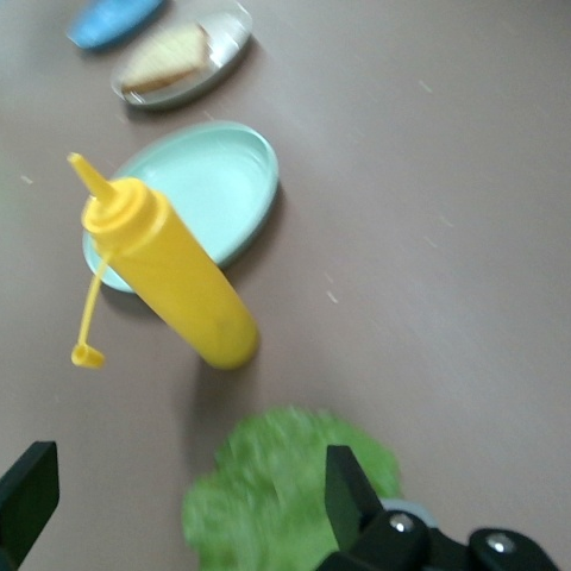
(1) Would a leftward move of the gripper carry it toward the yellow squeeze bottle at (137,231)? Yes or no?
Solution: yes
(2) From the camera's point of view, does the yellow squeeze bottle at (137,231) need to move closer or farther to get to the plate at (217,169)?
Solution: farther
(3) So in this frame, is the green lettuce leaf at (253,516) off to the right or the left of the gripper?
Solution: right
(4) Assuming the green lettuce leaf at (253,516) stays put, should the plate at (217,169) be carried down or up in the picture to reach it?
Solution: down
(5) To put the green lettuce leaf at (253,516) at the yellow squeeze bottle at (137,231), which way in the frame must it move? Answer with up or down.
Solution: up
(6) to bring the green lettuce leaf at (253,516) to the plate at (217,169), closer to camera or farther from camera?
Solution: farther
